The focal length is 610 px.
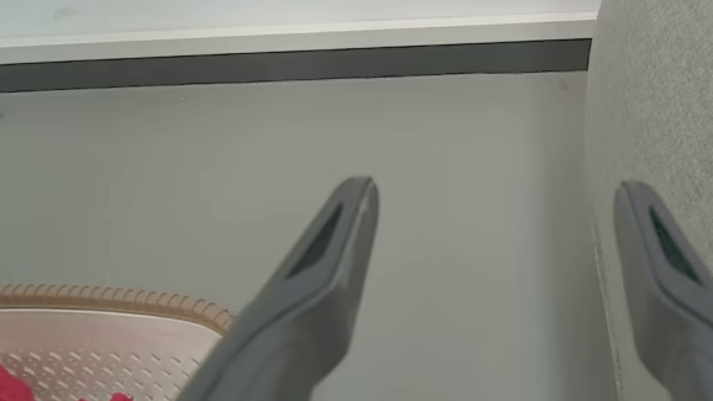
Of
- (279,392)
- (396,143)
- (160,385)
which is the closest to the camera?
(279,392)

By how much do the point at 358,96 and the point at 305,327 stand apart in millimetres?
601

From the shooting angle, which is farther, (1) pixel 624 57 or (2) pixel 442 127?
(2) pixel 442 127

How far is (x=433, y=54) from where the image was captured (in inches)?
25.14

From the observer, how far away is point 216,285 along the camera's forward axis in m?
0.544

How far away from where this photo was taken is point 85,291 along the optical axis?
36.8 centimetres

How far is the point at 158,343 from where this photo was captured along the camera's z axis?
14.62 inches

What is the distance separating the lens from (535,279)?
47.8 centimetres

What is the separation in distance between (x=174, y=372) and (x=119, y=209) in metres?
0.285

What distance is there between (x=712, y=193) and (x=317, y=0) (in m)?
0.523

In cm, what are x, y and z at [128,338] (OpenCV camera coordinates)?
(-12.3, 7.6, 37.6)

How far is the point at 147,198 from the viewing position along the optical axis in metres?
0.631

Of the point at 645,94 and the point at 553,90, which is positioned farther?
the point at 553,90

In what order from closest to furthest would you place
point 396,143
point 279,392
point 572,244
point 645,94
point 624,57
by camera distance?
point 279,392
point 645,94
point 624,57
point 572,244
point 396,143

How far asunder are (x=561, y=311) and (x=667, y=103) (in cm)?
28.6

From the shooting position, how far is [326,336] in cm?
8.9

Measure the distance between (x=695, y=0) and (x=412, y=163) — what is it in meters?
0.404

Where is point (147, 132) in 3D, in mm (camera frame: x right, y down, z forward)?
(-215, -73, 698)

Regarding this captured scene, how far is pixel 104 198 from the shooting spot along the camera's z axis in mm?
644

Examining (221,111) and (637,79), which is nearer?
(637,79)

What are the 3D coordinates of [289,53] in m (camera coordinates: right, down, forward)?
(-0.071, -0.158, 0.674)

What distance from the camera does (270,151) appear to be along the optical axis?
64.0 cm

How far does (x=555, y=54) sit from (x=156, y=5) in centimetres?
41.4
